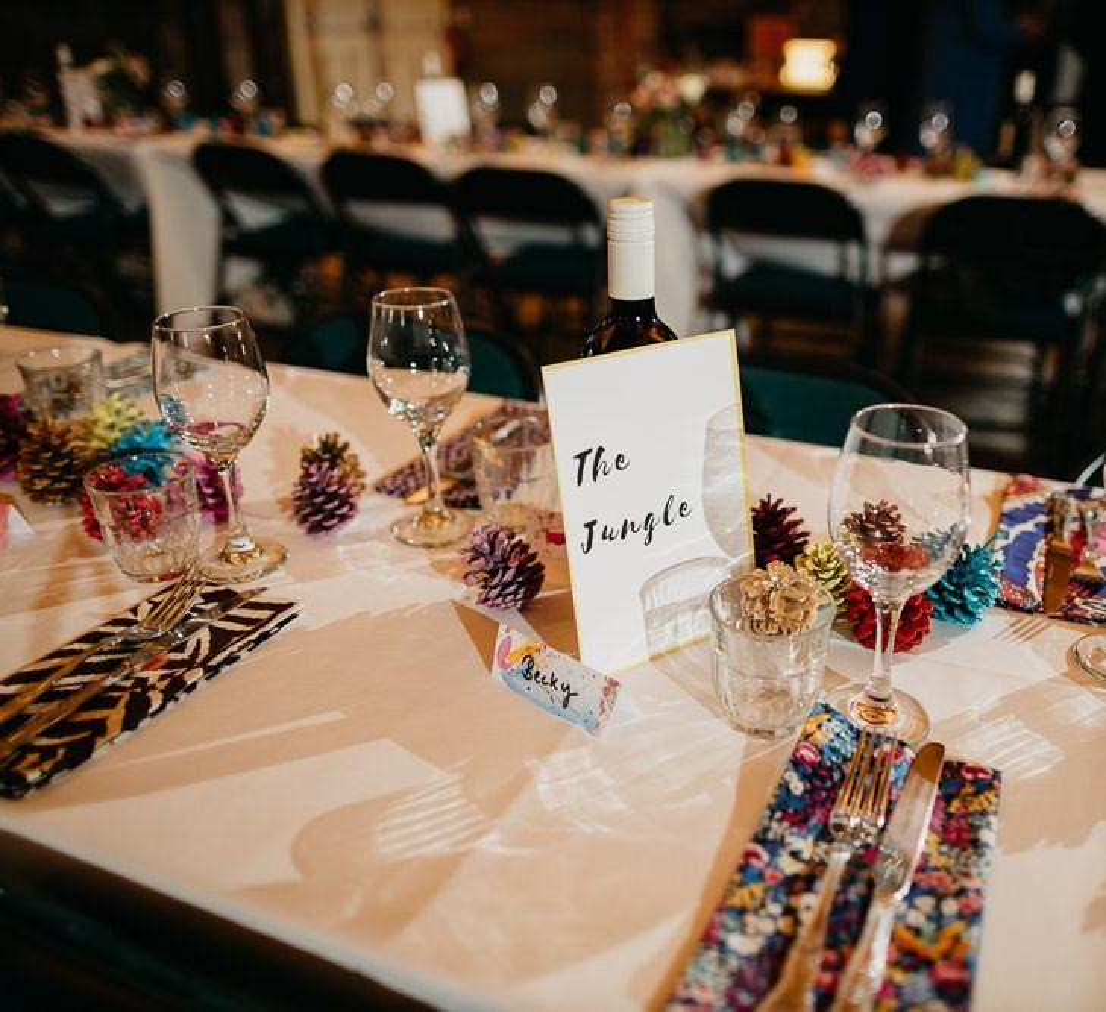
I'm curious how wide the stemmed wine glass located at [897, 534] is. In millimeters, please. A rough figure will do.
Best guess: 84 mm.
Edge to edge, how wide is the white paper card located at [648, 492]? In millimeters, please. A rough figure will do.
Approximately 126 mm.
Which thing is bigger actually, the folded place card located at [554, 680] or the white paper card located at [648, 492]?
I'd go with the white paper card.
Tell me the actual length of the stemmed wine glass located at [897, 534]. In millimeters, please. A rough figure will do.
About 210 mm.
